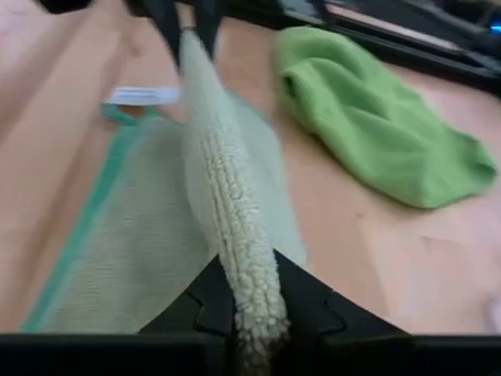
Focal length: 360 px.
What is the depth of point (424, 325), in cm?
20.0
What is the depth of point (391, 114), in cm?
30.6
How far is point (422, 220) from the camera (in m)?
0.263
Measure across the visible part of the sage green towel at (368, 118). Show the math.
True size ~ 21.3 cm
Opposite edges: (276, 44), (464, 197)
Size in pixels = sqrt((464 - 276)**2 + (197 - 44)**2) = 242 px
